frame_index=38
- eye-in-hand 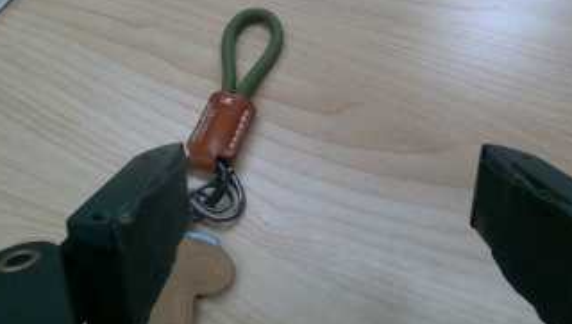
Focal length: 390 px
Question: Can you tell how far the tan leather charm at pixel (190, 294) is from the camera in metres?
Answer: 0.152 m

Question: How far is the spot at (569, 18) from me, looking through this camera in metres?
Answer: 0.210 m

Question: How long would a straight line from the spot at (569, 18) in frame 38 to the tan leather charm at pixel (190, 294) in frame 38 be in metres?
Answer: 0.244 m

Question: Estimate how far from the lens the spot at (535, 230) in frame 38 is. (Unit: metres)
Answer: 0.074 m

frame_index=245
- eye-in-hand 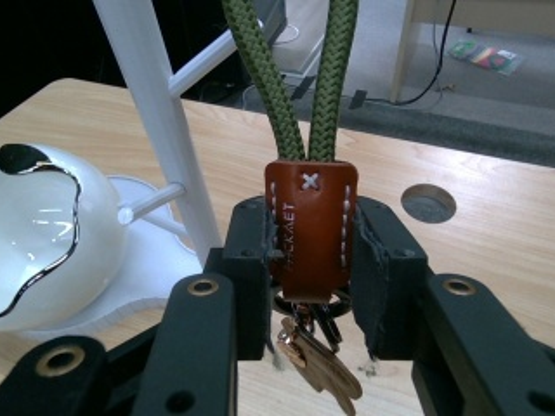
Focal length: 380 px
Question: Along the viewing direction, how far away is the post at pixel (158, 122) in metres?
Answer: 0.171 m

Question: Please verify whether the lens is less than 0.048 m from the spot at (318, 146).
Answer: No

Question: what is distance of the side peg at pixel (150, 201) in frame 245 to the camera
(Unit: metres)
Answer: 0.165 m

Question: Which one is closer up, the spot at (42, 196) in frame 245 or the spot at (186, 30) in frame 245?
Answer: The spot at (42, 196) in frame 245

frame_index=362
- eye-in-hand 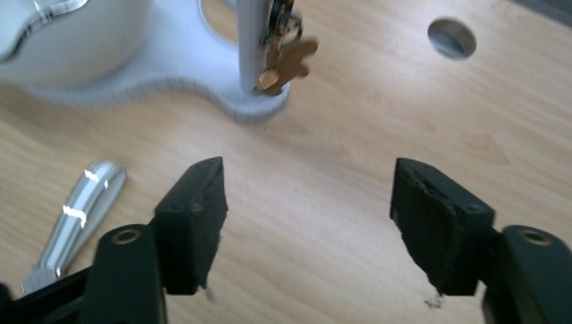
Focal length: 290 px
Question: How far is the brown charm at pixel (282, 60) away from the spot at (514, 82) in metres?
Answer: 0.234 m

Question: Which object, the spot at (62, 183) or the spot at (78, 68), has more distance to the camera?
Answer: The spot at (62, 183)

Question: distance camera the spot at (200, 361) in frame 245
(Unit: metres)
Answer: 0.054 m

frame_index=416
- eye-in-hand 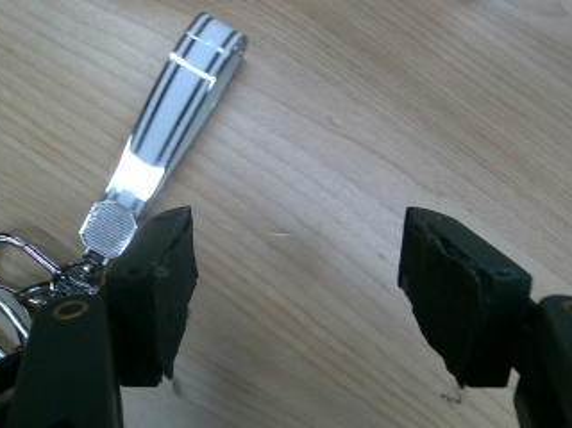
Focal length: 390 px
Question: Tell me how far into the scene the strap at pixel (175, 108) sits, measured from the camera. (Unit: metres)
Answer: 0.123 m

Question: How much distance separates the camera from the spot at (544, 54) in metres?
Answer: 0.164 m

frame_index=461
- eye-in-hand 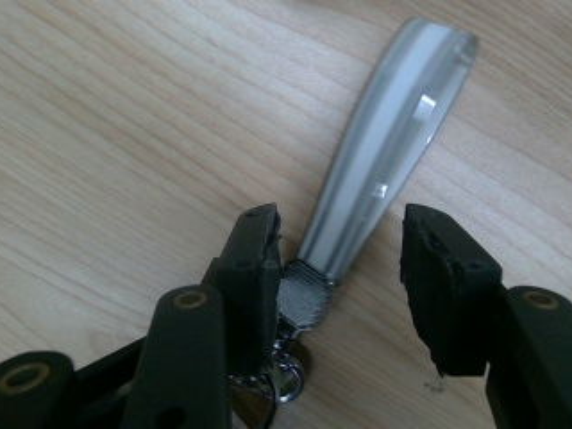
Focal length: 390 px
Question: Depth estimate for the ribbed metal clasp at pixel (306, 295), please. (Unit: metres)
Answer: 0.113 m

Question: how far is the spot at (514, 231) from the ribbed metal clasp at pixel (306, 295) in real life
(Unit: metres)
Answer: 0.066 m

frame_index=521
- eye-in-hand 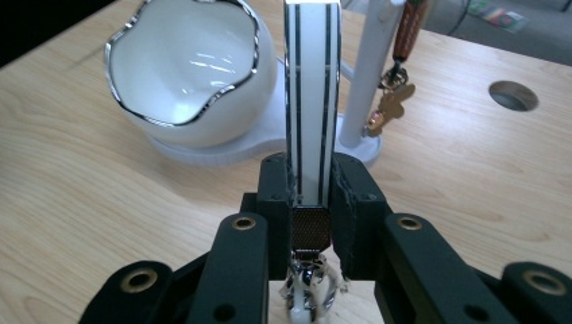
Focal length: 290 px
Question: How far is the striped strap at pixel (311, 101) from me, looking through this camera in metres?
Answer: 0.085 m

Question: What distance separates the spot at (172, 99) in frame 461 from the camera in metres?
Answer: 0.117 m

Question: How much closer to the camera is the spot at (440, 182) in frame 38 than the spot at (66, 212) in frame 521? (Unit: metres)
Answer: 0.073 m

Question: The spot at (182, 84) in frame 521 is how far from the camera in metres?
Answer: 0.283 m

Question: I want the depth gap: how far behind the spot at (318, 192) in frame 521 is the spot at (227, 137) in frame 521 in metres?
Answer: 0.136 m

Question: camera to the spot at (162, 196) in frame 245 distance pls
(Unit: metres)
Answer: 0.176 m

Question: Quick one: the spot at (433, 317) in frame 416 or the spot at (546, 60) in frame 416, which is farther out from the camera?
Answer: The spot at (546, 60) in frame 416

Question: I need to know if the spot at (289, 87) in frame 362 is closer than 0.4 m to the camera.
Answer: Yes

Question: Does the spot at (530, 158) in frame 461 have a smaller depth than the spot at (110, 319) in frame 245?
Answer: Yes

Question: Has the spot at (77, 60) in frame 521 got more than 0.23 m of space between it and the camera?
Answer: Yes

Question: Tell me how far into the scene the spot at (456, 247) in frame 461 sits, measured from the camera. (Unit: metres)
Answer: 0.075 m

